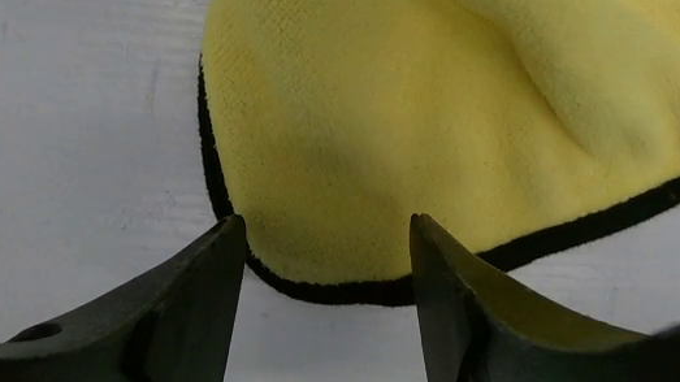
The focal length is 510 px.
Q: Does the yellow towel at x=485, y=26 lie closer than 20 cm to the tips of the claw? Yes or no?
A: yes
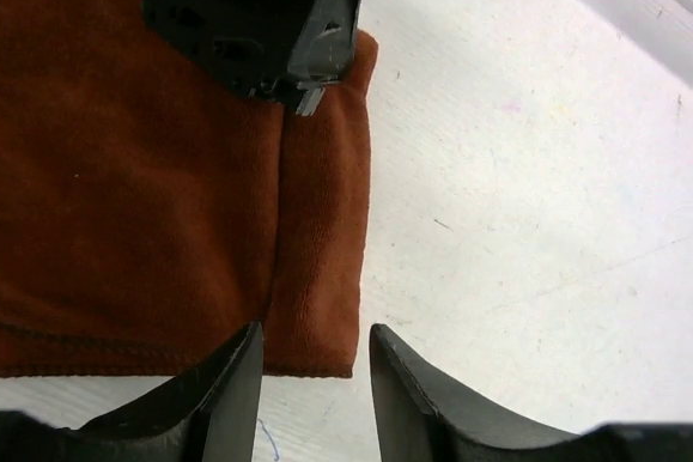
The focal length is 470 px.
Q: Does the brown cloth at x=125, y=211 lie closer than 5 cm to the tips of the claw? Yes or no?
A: no
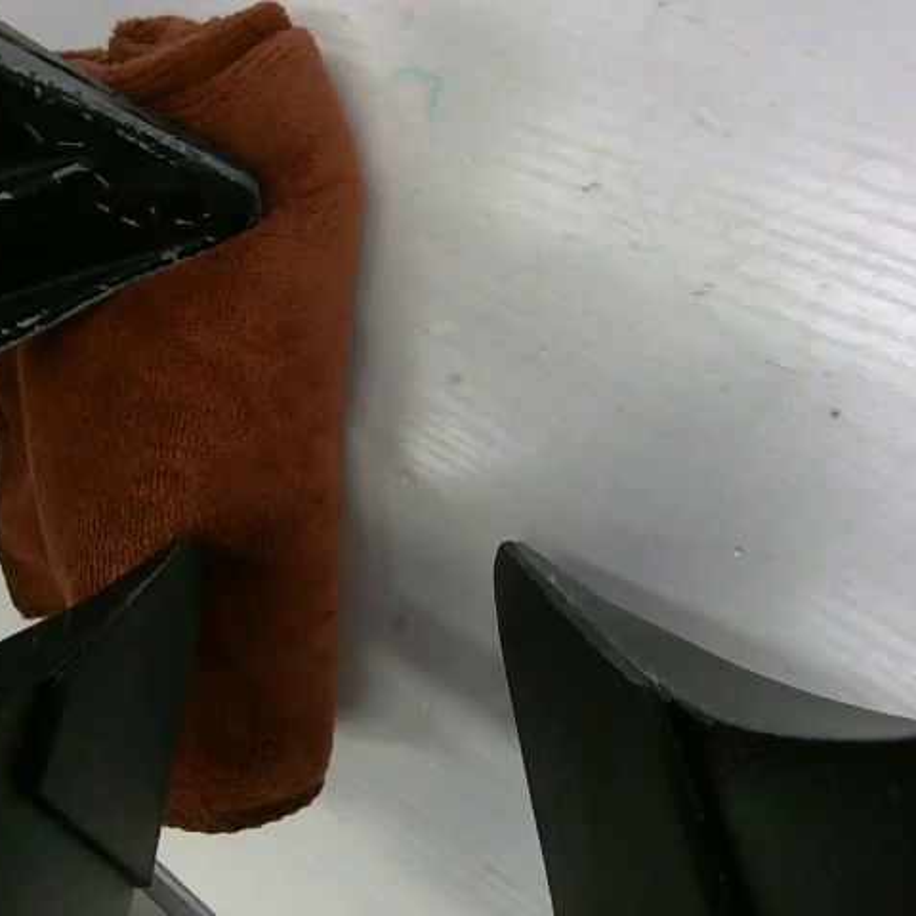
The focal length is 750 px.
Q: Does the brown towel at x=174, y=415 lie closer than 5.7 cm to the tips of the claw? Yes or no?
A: yes
